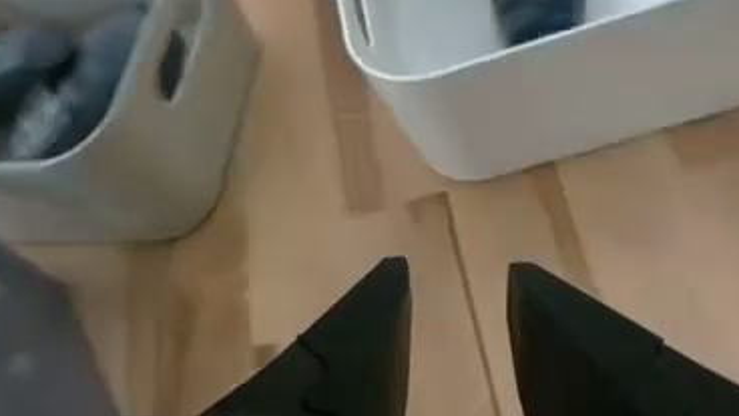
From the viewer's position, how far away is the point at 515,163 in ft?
0.811

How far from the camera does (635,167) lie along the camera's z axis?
0.797ft

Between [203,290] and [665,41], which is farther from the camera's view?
[203,290]

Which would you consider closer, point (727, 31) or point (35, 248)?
point (727, 31)

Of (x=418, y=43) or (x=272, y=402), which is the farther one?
(x=418, y=43)

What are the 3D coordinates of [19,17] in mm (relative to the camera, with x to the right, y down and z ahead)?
(-184, -100, 343)

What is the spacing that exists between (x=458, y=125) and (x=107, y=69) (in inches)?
6.72

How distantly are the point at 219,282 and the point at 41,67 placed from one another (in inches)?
4.97

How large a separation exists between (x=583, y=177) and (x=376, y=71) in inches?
3.90

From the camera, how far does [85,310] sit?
29.0 cm

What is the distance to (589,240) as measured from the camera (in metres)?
0.236

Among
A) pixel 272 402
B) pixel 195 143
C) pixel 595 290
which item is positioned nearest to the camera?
pixel 272 402

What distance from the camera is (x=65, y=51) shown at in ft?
0.974

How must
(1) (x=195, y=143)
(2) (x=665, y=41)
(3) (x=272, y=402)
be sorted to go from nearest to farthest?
(3) (x=272, y=402)
(2) (x=665, y=41)
(1) (x=195, y=143)

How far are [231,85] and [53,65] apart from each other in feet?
0.258

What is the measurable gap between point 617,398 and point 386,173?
0.214 metres

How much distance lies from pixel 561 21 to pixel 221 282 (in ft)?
0.591

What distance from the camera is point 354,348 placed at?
0.243ft

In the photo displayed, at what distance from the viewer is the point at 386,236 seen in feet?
0.859

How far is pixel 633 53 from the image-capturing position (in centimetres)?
19.3

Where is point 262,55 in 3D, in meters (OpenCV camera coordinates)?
(-0.054, -0.077, 0.328)

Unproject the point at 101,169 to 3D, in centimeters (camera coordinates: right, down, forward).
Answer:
(-9.4, -1.4, 23.2)

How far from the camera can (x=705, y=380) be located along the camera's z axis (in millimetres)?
66
